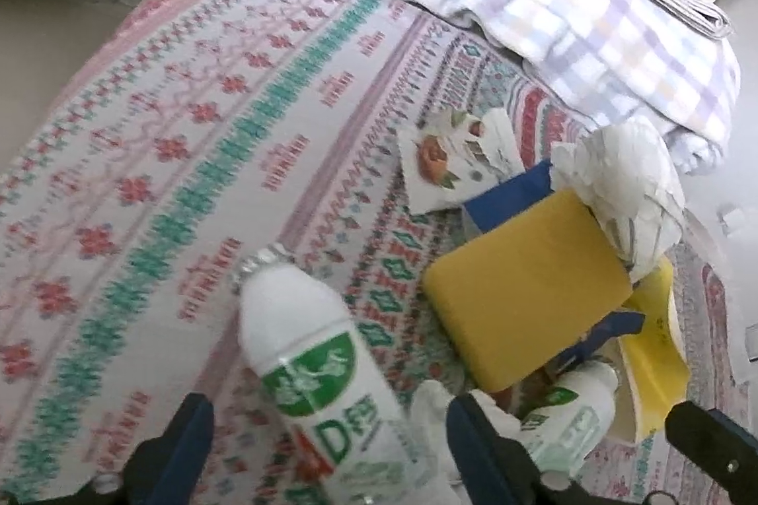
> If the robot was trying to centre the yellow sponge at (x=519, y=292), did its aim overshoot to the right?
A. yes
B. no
B.
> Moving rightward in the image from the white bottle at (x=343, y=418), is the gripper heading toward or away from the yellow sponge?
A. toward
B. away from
A.
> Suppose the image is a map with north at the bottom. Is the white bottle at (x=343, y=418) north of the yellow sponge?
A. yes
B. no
A.
